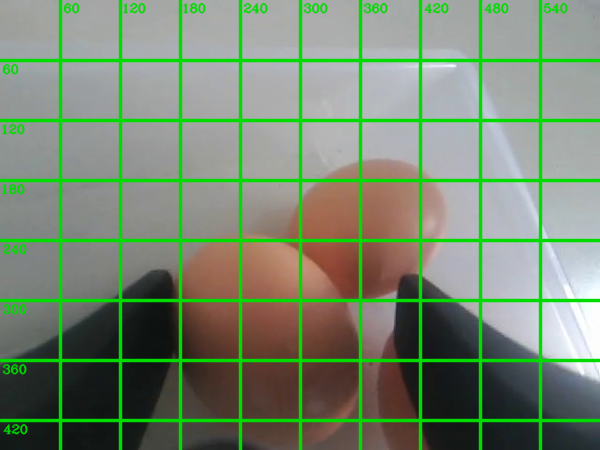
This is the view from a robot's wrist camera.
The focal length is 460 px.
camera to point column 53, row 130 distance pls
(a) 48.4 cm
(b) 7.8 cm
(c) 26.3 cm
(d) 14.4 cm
d
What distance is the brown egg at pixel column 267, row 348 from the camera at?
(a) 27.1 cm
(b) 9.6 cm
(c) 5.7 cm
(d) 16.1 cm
b
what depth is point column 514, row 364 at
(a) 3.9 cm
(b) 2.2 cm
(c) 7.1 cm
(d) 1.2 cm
c
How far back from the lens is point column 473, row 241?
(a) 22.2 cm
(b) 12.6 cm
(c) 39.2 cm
a
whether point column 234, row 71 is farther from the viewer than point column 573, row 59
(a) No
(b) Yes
a
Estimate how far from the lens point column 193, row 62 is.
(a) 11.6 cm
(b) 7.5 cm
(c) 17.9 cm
c
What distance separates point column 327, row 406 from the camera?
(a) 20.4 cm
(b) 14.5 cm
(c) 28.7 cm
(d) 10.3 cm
d
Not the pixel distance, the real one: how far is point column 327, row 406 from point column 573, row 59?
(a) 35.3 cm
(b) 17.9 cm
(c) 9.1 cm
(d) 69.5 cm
a
